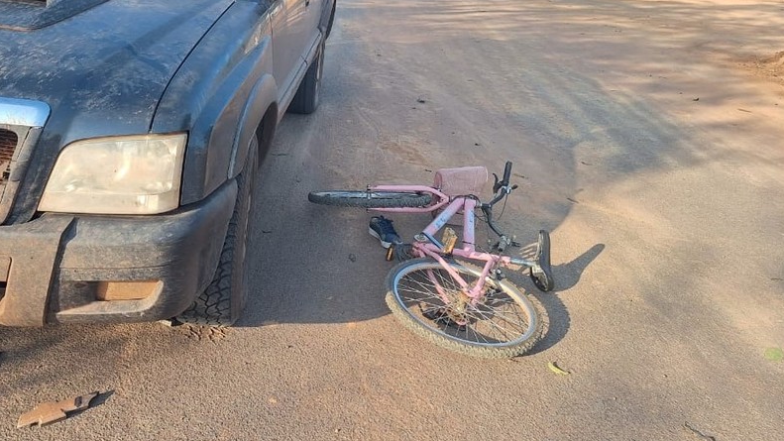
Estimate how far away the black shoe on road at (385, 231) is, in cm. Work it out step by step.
Edges: (374, 215), (390, 247)
Physical size ~ 19.4 cm
Size in the image = sqrt((390 - 374)**2 + (247 - 215)**2) = 36 px
Focal length ~ 700 px
Distance = focal length * physical size / size in the image = 700 * 19.4 / 36 = 377.2 cm
